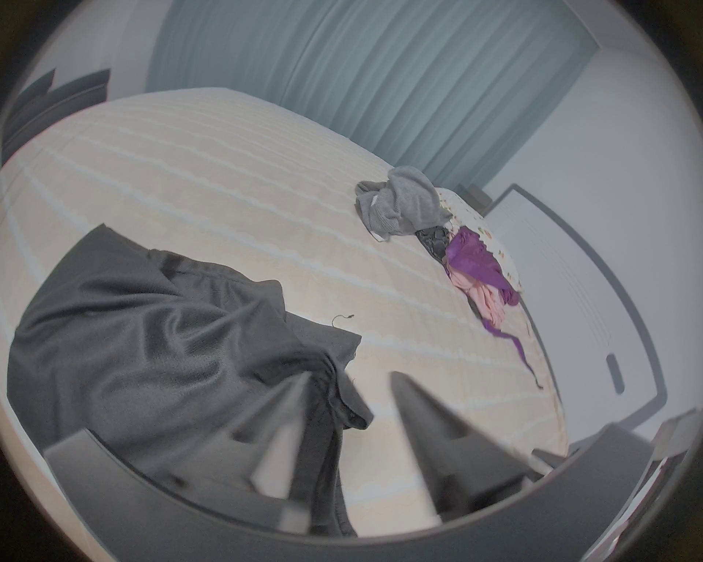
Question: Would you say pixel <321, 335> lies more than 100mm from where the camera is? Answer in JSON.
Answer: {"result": true}

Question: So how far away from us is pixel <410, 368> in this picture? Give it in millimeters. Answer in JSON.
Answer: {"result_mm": 212}

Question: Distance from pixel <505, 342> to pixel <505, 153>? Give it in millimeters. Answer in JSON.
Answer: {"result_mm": 1589}

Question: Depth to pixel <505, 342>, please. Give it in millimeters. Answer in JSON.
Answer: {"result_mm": 401}

